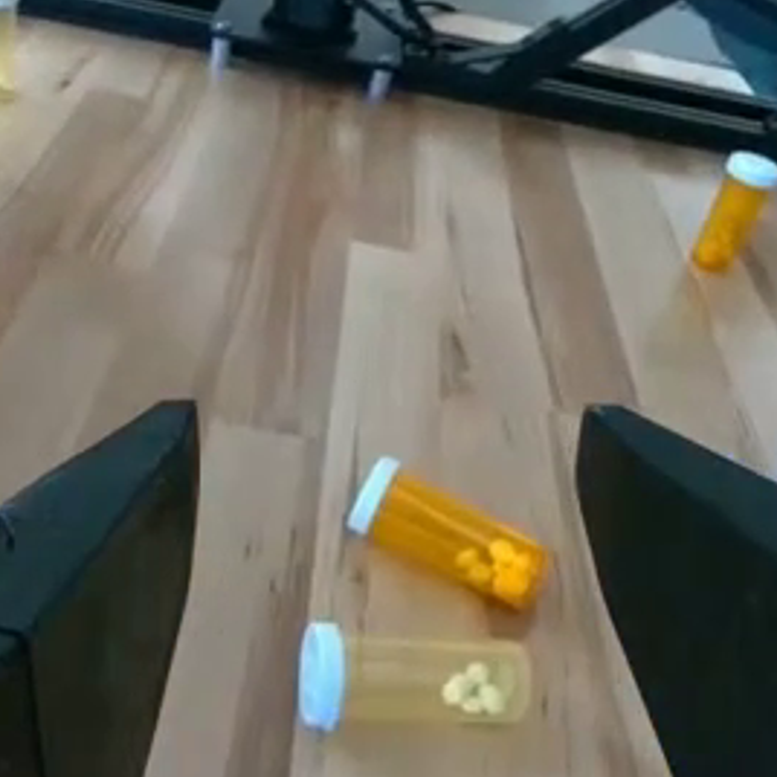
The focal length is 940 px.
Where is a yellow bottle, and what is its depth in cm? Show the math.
Position in the image: (752, 178)
Endpoints: (704, 269), (760, 157)
Size in pixels = sqrt((760 - 704)^2 + (269 - 157)^2) = 125 px
Actual size: about 6.5 cm
Distance from the camera = focal length * actual size / size in pixels = 940 * 6.5 / 125 = 48.9 cm
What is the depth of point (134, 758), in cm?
8.3
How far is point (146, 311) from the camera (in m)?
0.395
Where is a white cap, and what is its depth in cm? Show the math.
Position in the image: (326, 656)
Endpoints: (323, 621), (323, 729)
Size in pixels = 729 - 621 = 108 px
Actual size: about 2.8 cm
Distance from the camera = focal length * actual size / size in pixels = 940 * 2.8 / 108 = 24.4 cm
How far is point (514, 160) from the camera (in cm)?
57.4
